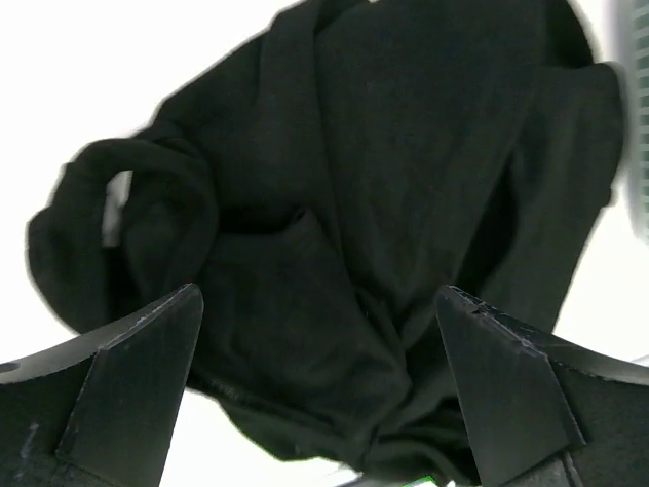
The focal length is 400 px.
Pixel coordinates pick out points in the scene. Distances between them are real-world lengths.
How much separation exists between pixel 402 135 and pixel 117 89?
14.7cm

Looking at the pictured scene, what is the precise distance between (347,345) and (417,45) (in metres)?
0.152

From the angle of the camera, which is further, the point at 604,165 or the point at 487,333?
the point at 604,165

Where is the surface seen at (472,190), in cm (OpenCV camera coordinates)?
(7.3, -2.6, 19.6)

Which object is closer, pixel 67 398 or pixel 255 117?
pixel 67 398

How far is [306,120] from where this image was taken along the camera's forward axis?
188mm

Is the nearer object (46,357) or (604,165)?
(46,357)

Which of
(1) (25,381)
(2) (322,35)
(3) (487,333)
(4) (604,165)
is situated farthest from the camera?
(4) (604,165)

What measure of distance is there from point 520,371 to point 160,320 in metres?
0.095

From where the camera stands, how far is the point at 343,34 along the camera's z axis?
0.186 meters

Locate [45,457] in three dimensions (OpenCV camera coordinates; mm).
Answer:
(-48, 37, 68)

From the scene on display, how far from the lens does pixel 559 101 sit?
0.188 meters

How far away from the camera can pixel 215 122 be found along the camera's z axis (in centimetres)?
19.7

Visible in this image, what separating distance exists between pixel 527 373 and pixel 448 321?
0.182 ft

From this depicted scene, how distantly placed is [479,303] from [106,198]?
18.1 centimetres

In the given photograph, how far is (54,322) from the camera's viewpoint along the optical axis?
0.223 meters

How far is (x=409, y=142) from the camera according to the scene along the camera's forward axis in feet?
0.623

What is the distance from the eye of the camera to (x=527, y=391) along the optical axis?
0.087m

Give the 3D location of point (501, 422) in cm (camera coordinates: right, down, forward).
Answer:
(4.5, 4.5, 9.9)

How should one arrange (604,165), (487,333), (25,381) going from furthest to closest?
(604,165) > (487,333) > (25,381)

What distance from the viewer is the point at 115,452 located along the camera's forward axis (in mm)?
90

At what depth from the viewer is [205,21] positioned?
0.206 meters

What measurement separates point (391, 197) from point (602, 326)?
194 millimetres
